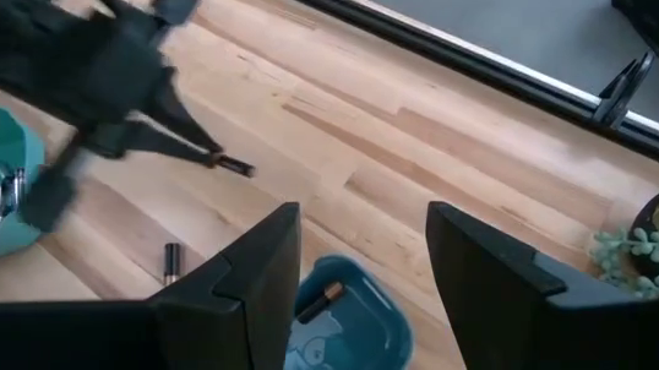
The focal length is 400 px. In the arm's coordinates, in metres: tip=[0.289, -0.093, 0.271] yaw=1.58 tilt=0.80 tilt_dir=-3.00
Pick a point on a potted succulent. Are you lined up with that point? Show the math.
Potted succulent: at (655, 257)
Spot straight below the gripper: (384, 294)
Error right in the image ≈ 0.208 m
Error up in the image ≈ 0.024 m
Image right, in the arm's axes = (cos(yaw), sin(yaw)) = (cos(1.58), sin(1.58)) = (-0.009, 1.000)
Image up, in the arm's axes = (-sin(yaw), cos(yaw)) = (-1.000, -0.009)
Move = error right · image right + error up · image up = 0.208 · (-0.009, 1.000) + 0.024 · (-1.000, -0.009) = (-0.026, 0.208) m
Target = tip + move = (0.289, -0.093) + (-0.026, 0.208) = (0.263, 0.115) m
Distance to move = √((-0.026)² + 0.208²) = 0.210 m
Lined up (within 0.02 m)? 0.210 ≥ 0.02, so no
